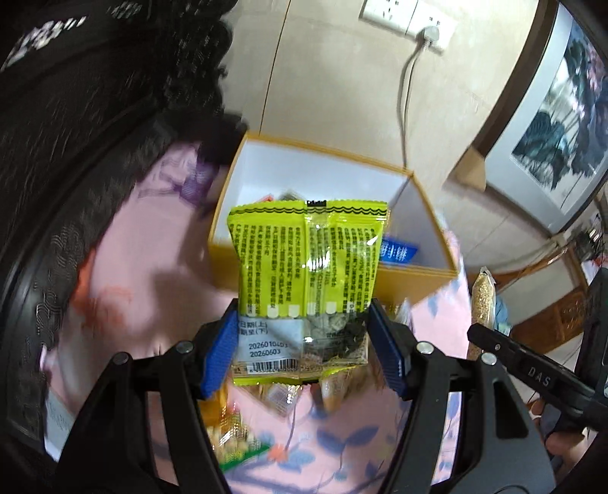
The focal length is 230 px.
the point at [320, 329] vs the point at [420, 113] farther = point at [420, 113]
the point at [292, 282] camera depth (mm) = 100
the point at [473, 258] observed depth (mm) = 730
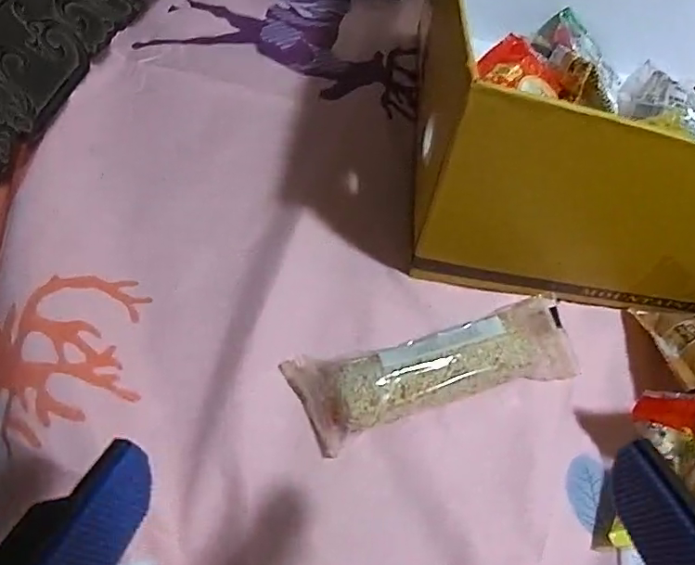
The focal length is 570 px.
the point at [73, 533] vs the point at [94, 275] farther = point at [94, 275]
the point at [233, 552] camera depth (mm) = 202
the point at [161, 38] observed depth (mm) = 369
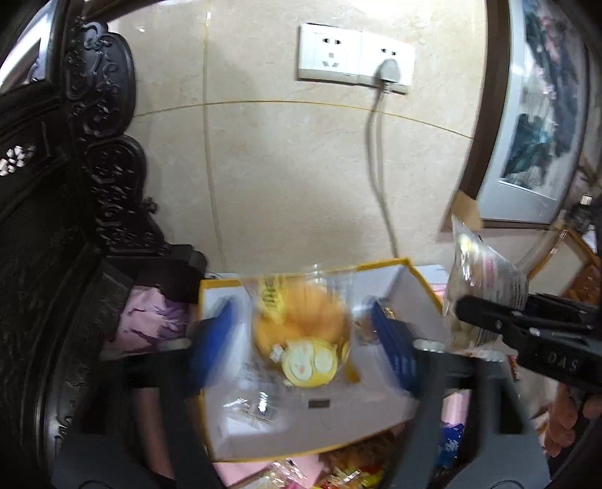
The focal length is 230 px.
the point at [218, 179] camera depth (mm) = 341
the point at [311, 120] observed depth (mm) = 301
